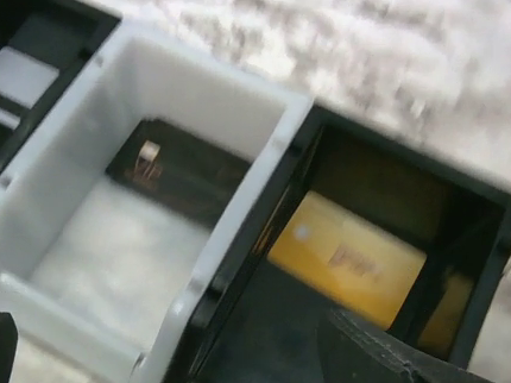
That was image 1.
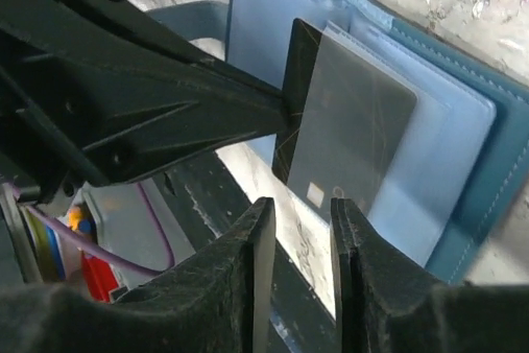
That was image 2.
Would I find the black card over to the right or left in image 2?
Right.
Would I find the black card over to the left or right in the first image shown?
Left.
